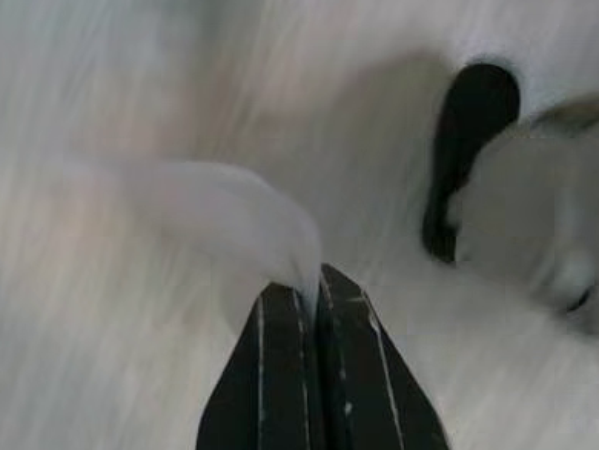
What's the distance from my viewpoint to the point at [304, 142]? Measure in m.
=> about 0.60 meters
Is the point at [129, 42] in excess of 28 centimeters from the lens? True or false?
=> true
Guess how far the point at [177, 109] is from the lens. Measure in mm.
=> about 597 millimeters
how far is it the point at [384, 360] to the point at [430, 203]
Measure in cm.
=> about 55 centimeters
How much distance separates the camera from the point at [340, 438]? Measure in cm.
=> about 7 centimeters
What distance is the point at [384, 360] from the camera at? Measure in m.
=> about 0.08 meters
